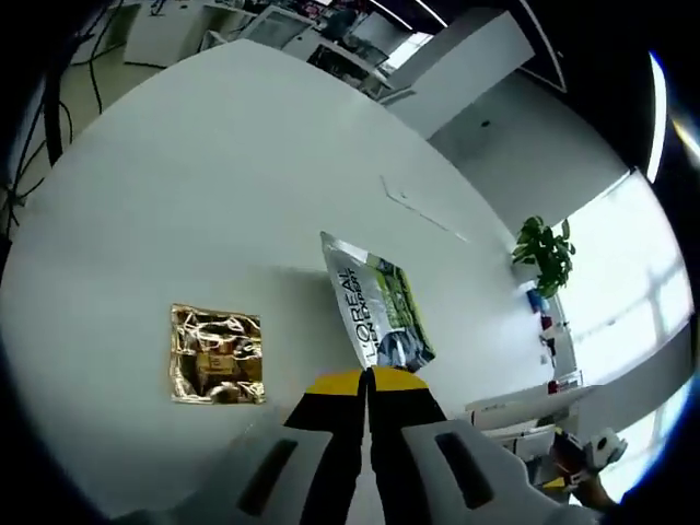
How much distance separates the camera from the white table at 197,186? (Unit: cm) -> 16.4
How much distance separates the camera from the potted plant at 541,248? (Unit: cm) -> 73.3
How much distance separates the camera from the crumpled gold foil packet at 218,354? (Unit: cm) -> 12.3
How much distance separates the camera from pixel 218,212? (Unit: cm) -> 16.9
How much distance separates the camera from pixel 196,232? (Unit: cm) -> 14.9
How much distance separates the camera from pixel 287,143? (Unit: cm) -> 26.9
